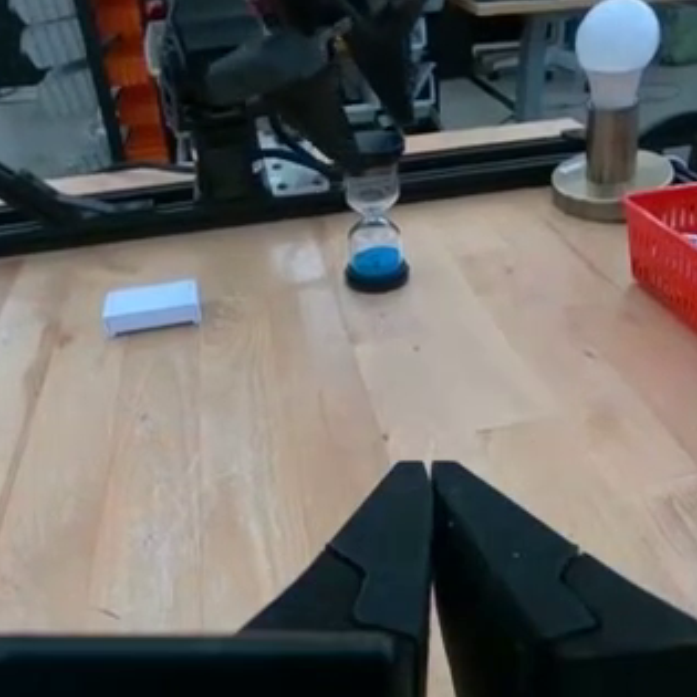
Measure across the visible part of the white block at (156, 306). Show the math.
Physical size ≈ 6.3 cm
Endpoints: (102, 314), (198, 300)
Apparent size = √((198 − 102)² + (314 − 300)²) = 97 px
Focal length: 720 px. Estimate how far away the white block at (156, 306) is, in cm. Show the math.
Distance = focal length × physical size ÷ apparent size = 720 × 6.3 ÷ 97 = 46.8 cm
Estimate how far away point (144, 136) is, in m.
2.456
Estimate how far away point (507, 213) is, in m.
0.598
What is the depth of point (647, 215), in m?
0.441
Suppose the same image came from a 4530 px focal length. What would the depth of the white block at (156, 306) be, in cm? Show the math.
Distance = focal length × physical size ÷ apparent size = 4530 × 6.3 ÷ 97 = 294.2 cm
